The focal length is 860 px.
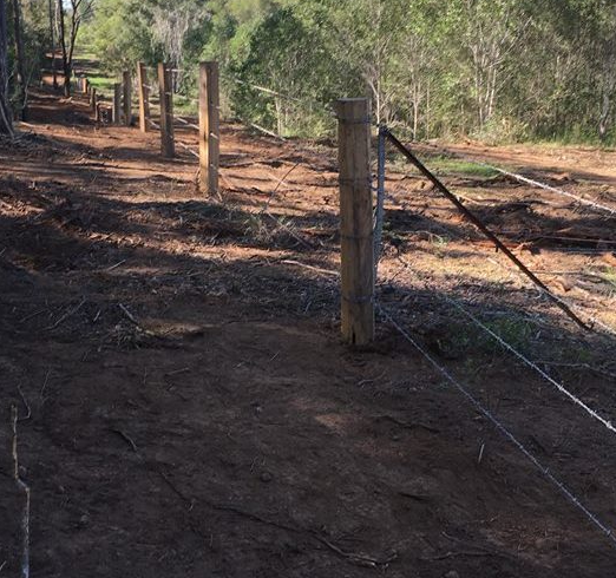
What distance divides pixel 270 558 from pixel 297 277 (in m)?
3.91

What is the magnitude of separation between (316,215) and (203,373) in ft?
18.5

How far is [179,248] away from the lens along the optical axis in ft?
27.3

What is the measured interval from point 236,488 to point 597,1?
30669 mm

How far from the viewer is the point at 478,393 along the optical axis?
5.08 meters

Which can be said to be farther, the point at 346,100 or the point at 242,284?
the point at 242,284

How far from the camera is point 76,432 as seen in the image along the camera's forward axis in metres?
4.33

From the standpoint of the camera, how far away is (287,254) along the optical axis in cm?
817

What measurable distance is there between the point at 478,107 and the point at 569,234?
2301 cm

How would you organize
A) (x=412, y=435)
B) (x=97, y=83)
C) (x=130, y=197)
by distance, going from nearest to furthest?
1. (x=412, y=435)
2. (x=130, y=197)
3. (x=97, y=83)

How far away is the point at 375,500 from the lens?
3977 millimetres

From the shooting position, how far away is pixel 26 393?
472cm

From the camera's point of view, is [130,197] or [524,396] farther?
[130,197]

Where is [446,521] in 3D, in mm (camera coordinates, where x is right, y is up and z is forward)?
(619, -1043, 3878)

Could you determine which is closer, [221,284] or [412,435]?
[412,435]

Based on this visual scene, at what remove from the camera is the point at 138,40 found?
47683 millimetres

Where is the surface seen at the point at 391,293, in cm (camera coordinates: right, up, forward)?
(65, -3, 676)

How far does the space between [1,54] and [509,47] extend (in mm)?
19203

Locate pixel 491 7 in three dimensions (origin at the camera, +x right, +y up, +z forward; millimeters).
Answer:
(6096, 9368, 28881)

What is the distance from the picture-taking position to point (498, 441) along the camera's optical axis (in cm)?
454

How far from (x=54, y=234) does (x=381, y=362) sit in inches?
187

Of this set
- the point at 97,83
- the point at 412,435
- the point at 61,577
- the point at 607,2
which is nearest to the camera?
the point at 61,577

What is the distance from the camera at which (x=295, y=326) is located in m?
5.93
